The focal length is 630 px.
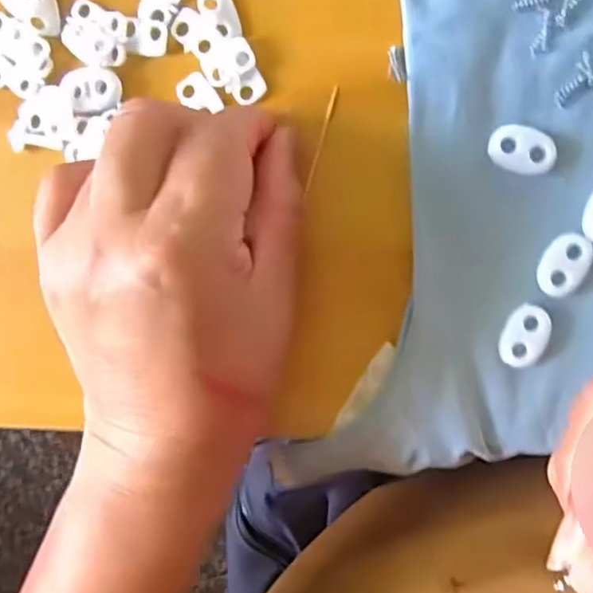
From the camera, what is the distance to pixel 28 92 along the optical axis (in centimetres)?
23.9

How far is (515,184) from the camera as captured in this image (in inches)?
8.36

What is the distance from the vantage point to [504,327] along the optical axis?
0.716ft

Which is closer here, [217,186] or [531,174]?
[217,186]

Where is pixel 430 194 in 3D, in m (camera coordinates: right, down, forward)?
(0.046, -0.035, 0.215)

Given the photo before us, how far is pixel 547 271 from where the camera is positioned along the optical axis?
0.213 metres

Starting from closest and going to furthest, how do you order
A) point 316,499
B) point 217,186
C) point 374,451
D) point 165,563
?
point 217,186
point 165,563
point 374,451
point 316,499

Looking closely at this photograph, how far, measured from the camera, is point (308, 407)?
0.234 meters

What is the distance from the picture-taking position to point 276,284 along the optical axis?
20.4 cm

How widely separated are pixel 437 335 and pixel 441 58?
95 mm

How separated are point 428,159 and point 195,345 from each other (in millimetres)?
102

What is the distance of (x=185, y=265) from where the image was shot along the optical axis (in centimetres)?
17.1

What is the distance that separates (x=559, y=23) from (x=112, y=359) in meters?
0.180

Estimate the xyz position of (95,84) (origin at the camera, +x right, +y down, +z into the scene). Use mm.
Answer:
(-72, -76, 230)

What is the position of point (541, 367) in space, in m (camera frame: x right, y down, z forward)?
(0.087, 0.025, 0.220)

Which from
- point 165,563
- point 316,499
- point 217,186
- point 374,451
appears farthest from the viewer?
point 316,499

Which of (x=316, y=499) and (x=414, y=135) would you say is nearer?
(x=414, y=135)

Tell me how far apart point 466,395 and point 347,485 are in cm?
10.9

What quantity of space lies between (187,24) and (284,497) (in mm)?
215

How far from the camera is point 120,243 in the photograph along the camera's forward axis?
0.573ft

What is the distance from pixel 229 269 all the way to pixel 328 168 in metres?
0.071

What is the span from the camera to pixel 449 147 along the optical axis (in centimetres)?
21.3
